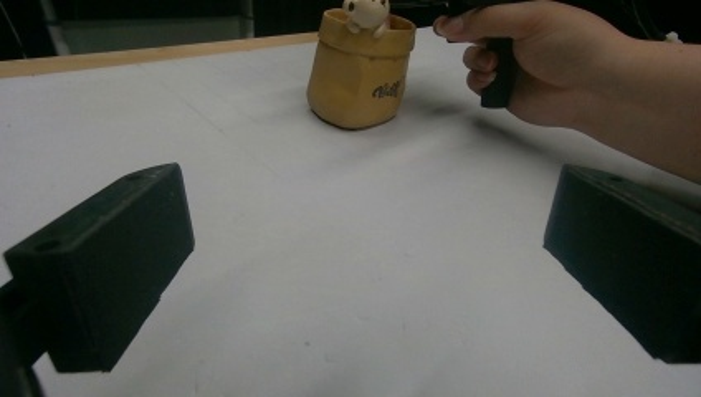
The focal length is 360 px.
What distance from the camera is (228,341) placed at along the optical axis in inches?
5.44

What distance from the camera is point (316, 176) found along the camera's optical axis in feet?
0.772

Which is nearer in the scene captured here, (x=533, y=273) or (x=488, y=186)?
(x=533, y=273)

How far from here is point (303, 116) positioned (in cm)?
30.1

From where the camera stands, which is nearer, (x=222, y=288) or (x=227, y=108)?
(x=222, y=288)

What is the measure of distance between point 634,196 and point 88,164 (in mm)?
252

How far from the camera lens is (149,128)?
25.1 cm

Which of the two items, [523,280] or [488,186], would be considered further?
[488,186]

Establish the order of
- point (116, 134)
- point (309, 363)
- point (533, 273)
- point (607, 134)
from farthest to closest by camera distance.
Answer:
point (607, 134)
point (116, 134)
point (533, 273)
point (309, 363)

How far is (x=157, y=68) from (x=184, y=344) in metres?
0.295

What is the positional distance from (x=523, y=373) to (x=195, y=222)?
167 mm

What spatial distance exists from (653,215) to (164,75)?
14.30 inches

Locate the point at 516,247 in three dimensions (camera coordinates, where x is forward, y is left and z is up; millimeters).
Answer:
(208, -98, -29)

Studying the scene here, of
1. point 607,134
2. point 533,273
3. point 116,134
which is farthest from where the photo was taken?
point 607,134

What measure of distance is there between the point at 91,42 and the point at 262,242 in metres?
1.614

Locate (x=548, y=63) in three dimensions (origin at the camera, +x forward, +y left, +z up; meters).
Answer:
(0.254, -0.142, 0.096)

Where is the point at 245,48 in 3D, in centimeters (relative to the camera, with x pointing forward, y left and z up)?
(43.5, 12.6, 18.2)

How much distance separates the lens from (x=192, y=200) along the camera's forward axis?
0.198 meters

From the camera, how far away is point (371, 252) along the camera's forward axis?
0.188 m

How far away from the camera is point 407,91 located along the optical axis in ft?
1.260

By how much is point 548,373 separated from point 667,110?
0.198m

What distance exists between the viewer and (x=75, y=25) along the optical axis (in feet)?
4.238

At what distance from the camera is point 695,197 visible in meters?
0.290
